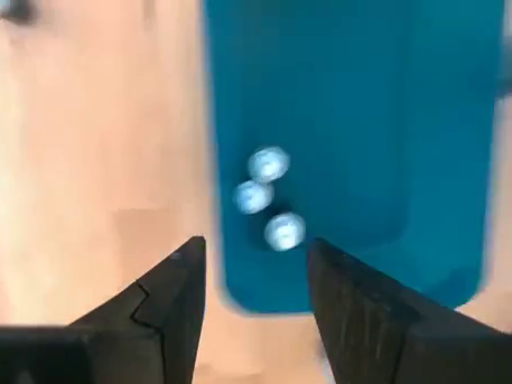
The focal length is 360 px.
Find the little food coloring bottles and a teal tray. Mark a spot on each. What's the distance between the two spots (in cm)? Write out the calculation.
Little food coloring bottles: pixel (267, 200), depth: about 22.3 cm
Teal tray: pixel (348, 91), depth: about 21.7 cm
Gap across the image: about 8.2 cm
Depth gap = 22.3 - 21.7 = 0.6 cm
Total distance = sqrt(gap across the image^2 + depth gap^2) = sqrt(8.2^2 + 0.6^2) = 8.2 cm
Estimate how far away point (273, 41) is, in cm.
21.3
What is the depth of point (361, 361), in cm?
7.3
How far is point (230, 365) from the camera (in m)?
0.266
